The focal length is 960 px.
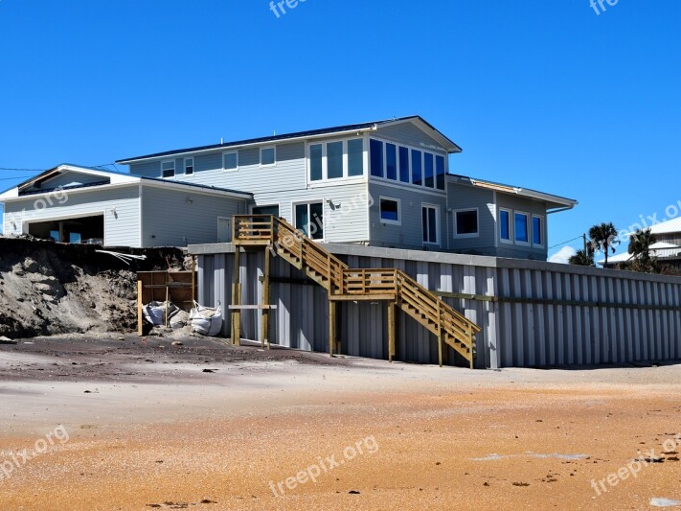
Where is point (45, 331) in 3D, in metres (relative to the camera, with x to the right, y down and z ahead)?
(-9.57, 2.45, 31.12)

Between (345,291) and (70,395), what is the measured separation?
49.2 ft

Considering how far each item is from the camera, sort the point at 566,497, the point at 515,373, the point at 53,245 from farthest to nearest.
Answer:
the point at 53,245 → the point at 515,373 → the point at 566,497

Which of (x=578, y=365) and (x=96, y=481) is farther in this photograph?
(x=578, y=365)

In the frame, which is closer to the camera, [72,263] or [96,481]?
[96,481]

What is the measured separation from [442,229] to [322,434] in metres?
29.9

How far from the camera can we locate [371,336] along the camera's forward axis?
3192 centimetres

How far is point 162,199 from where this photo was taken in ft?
128

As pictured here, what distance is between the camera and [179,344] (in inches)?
1236

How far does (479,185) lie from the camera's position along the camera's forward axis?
135 feet

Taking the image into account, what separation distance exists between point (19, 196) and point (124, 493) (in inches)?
1425

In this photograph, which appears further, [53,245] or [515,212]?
[515,212]

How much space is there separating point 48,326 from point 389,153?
616 inches

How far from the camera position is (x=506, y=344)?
30.2 metres

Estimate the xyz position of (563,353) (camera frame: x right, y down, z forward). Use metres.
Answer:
(7.64, 3.34, 32.74)

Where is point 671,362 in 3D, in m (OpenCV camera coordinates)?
(13.24, 4.29, 38.18)

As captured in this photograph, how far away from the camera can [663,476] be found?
32.0 feet

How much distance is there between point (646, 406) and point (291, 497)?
9.85 meters

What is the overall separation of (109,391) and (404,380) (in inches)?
323

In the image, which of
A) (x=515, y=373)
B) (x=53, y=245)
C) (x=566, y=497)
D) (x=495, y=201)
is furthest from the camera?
(x=495, y=201)

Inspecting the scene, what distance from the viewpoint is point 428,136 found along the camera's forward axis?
41761mm

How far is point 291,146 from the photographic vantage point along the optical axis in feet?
133

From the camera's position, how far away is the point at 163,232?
3888 centimetres
